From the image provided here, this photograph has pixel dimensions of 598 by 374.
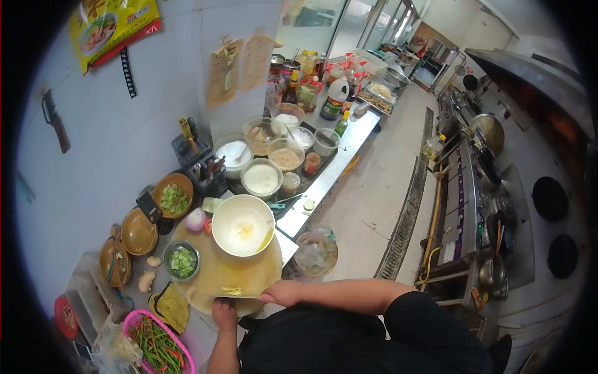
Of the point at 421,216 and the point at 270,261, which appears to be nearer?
the point at 270,261

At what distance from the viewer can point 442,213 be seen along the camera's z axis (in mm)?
2033

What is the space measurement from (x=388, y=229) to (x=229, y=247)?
163.5 centimetres

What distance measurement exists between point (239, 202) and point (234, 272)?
0.814 feet

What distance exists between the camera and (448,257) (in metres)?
1.20

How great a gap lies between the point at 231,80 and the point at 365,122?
0.97m

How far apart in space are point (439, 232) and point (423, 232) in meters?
0.36

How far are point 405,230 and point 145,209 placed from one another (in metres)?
2.13

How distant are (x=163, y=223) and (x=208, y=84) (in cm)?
55.1

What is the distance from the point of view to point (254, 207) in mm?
643

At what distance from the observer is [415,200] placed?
2.08m

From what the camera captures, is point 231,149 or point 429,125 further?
point 429,125

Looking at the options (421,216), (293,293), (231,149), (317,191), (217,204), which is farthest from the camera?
(421,216)

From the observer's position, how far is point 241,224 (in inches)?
25.78

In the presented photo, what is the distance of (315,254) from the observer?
1254 millimetres

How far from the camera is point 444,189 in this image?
225.2 centimetres

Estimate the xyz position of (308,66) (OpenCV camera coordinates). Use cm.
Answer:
(-0.5, -76.5, 105.7)

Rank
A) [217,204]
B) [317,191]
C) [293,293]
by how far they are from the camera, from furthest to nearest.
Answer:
[317,191]
[217,204]
[293,293]

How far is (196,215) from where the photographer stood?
23.15 inches

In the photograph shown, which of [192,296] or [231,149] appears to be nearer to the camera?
[192,296]

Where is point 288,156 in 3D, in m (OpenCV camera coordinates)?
(-0.091, -0.130, 0.840)

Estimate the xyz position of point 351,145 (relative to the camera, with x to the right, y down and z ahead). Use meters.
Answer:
(0.242, -0.227, 1.056)

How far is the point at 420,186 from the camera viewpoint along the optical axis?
2.25m
